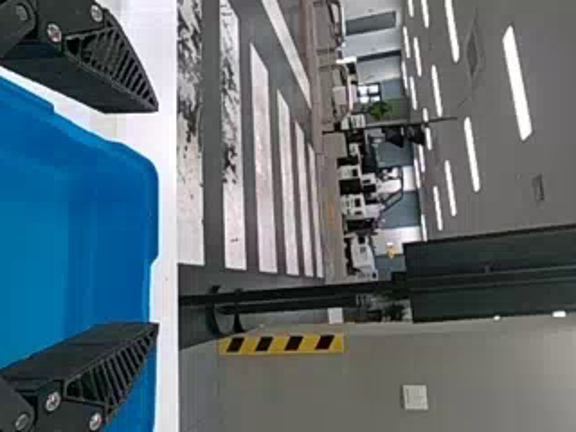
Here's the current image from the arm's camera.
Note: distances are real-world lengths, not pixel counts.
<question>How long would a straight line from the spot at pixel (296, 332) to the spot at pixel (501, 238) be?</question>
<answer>143cm</answer>
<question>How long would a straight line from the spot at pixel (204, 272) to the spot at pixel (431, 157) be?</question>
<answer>575cm</answer>
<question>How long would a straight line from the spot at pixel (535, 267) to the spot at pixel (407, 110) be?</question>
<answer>607cm</answer>
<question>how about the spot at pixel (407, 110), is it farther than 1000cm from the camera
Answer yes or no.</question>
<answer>No</answer>
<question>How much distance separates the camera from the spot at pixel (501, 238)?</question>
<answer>158cm</answer>
